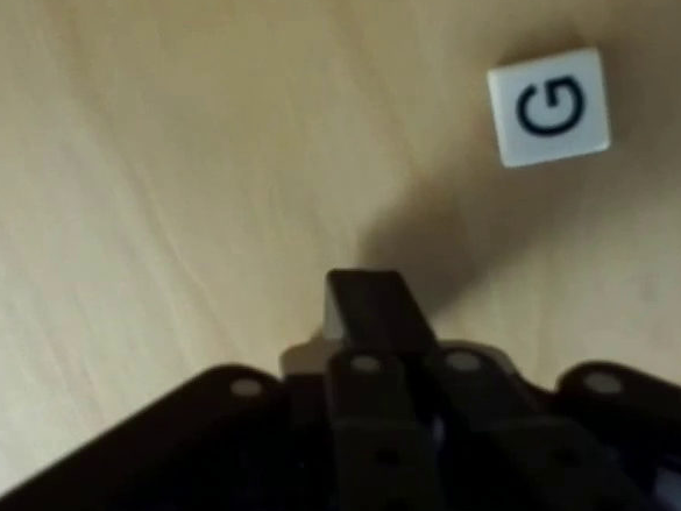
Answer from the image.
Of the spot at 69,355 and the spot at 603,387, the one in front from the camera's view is the spot at 603,387.
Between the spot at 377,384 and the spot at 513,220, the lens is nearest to the spot at 377,384.
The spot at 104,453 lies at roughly 103 millimetres from the camera.
